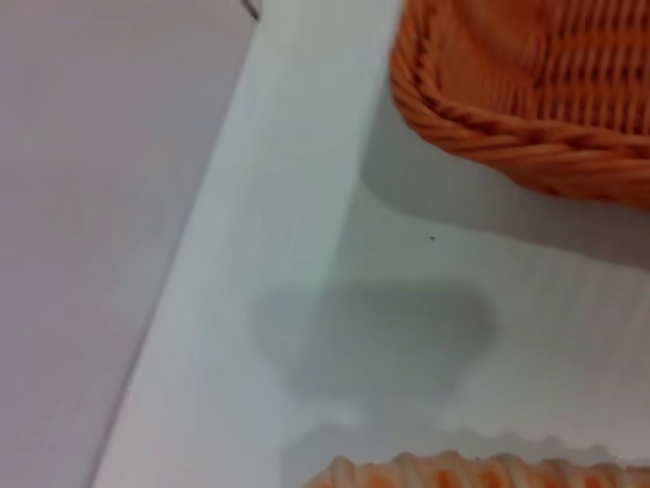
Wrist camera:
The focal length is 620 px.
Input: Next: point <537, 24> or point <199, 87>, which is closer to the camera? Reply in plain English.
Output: Point <537, 24>.
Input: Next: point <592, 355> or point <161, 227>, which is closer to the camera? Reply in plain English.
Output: Point <592, 355>.
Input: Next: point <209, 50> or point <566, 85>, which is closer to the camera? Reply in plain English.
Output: Point <566, 85>.
